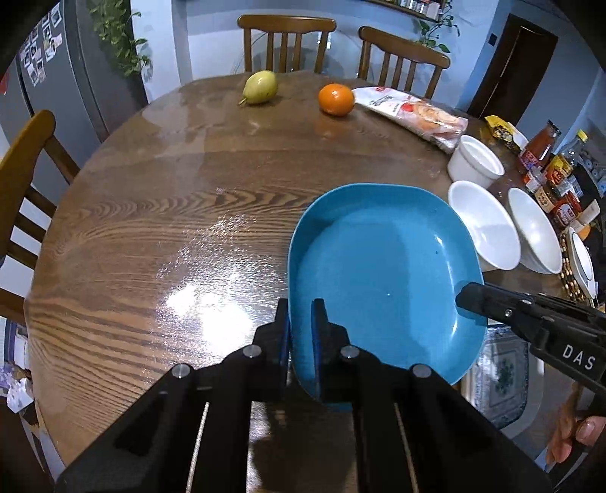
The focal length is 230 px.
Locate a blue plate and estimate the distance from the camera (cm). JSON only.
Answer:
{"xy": [386, 273], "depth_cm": 14.1}

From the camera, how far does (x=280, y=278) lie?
192 mm

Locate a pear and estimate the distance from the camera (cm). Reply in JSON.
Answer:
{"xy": [260, 87], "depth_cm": 30.4}

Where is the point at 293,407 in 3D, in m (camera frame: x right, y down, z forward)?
(-0.008, 0.116, 0.141)

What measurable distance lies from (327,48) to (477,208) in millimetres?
1260

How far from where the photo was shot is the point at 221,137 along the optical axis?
282 millimetres

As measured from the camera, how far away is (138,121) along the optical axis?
30.9 cm

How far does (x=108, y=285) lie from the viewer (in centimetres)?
16.5

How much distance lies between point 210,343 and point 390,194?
170 millimetres

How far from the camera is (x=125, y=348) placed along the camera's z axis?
0.14 m

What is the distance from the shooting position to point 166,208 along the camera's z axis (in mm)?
216

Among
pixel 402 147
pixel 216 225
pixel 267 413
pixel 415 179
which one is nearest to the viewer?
pixel 267 413

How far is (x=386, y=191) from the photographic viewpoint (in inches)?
5.65

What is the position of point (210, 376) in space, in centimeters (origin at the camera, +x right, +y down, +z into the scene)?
(-3.3, 4.5, 6.9)

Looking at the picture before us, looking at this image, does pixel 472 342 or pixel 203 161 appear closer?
pixel 472 342

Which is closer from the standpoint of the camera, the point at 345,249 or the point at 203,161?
the point at 345,249

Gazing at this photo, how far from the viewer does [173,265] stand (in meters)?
0.19

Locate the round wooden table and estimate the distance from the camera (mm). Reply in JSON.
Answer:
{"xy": [151, 212], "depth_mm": 212}

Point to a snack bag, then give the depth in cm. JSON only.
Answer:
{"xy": [412, 113], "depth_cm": 31.5}

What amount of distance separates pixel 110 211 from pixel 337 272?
271mm

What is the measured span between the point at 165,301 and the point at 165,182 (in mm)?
147
